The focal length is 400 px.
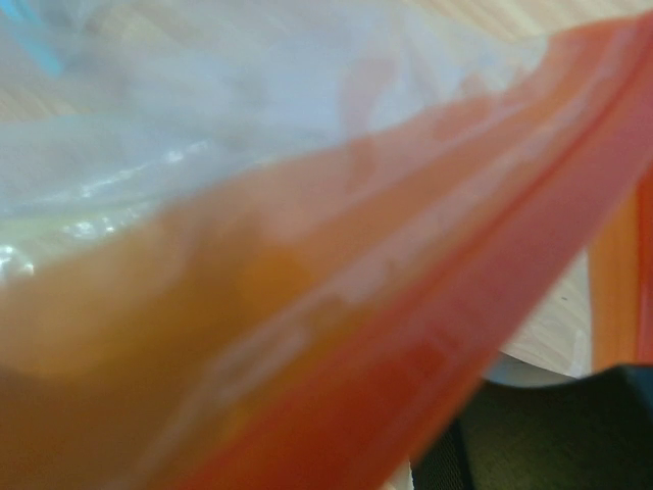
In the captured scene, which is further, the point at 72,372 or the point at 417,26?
the point at 72,372

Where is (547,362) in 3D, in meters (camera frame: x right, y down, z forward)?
(0.104, 0.055, 0.181)

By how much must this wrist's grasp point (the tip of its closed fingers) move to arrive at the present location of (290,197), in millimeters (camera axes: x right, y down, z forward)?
(-12, -39, 18)

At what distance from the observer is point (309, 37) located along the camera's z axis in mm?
154

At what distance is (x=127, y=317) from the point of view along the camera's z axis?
0.175 metres

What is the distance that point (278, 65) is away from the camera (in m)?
0.157

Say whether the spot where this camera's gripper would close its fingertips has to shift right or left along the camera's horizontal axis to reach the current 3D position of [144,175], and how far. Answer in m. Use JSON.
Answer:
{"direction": "left", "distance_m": 0.074}

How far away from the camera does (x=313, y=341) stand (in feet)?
0.561

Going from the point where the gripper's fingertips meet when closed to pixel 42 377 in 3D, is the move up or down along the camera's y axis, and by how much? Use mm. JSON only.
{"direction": "down", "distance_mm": 40}

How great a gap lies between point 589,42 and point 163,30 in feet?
0.547

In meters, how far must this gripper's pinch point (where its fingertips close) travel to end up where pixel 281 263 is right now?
0.030

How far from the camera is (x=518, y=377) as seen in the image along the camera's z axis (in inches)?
2.56

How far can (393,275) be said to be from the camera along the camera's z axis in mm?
170

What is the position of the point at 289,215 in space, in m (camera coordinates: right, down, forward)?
(-0.014, -0.012, 0.168)

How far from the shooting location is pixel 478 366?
7.6cm

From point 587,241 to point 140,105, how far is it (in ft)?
0.648

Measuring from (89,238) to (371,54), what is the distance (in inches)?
5.58

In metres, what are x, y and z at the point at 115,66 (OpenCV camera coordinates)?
(-0.084, -0.071, 0.158)

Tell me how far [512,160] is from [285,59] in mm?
101

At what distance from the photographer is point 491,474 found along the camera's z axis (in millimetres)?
67

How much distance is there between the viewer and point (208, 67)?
6.21 inches

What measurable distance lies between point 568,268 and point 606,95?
0.072 metres
